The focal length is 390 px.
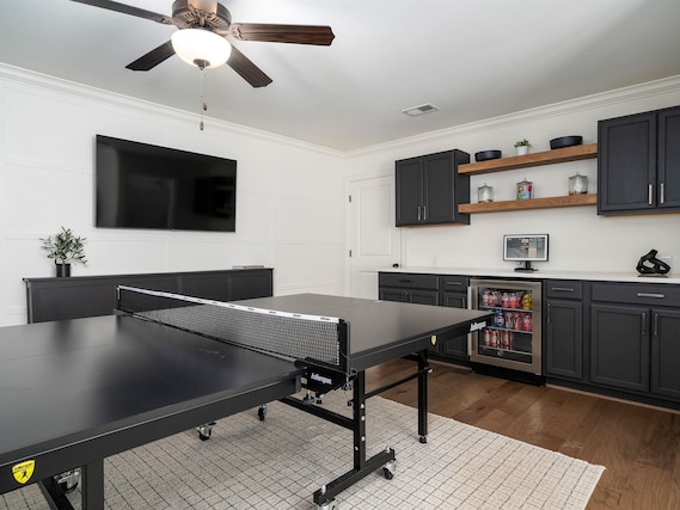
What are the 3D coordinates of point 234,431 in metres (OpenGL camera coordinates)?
(-0.74, -1.24, -2.78)

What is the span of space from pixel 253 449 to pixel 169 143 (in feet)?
10.9

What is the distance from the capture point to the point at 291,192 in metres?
5.50

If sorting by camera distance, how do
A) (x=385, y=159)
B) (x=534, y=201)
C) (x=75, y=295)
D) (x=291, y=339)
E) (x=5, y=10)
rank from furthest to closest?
(x=385, y=159) → (x=534, y=201) → (x=75, y=295) → (x=5, y=10) → (x=291, y=339)

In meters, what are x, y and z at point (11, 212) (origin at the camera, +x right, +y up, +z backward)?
(-2.78, 0.36, -3.36)

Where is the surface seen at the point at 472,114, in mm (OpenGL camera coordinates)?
(1492, 1585, -4418)

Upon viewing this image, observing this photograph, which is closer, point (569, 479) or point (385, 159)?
point (569, 479)

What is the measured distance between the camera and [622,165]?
3430 millimetres

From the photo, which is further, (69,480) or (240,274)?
(240,274)

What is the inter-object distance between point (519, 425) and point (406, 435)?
2.84 ft

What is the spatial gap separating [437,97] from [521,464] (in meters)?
3.25

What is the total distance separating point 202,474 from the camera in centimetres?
226

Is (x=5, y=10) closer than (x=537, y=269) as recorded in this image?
Yes

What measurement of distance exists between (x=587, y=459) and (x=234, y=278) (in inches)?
139

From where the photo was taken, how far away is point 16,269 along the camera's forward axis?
11.1ft

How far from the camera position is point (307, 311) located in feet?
8.08

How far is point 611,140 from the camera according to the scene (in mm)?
3486

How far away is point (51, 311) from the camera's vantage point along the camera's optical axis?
3.25 m

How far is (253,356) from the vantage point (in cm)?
147

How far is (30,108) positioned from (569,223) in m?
5.19

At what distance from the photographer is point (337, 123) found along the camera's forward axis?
4.75m

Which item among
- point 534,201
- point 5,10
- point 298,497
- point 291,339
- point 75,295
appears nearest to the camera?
point 291,339

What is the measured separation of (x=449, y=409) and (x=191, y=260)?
309cm
